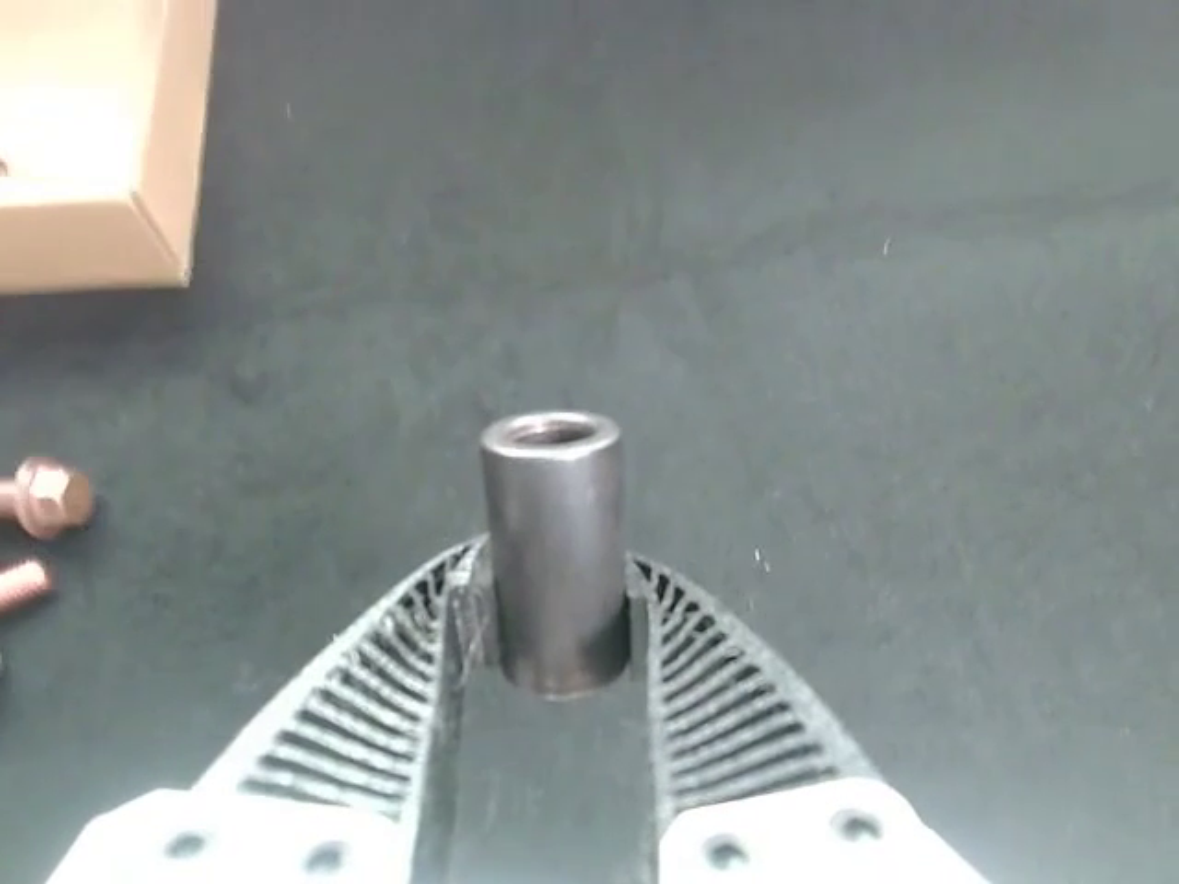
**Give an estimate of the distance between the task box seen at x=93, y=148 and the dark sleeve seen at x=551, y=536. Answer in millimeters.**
270

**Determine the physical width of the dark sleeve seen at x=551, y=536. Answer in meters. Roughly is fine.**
0.02

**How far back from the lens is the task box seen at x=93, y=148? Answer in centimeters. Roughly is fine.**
29

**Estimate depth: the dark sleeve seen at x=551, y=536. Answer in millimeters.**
111

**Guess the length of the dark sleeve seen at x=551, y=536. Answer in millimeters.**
40

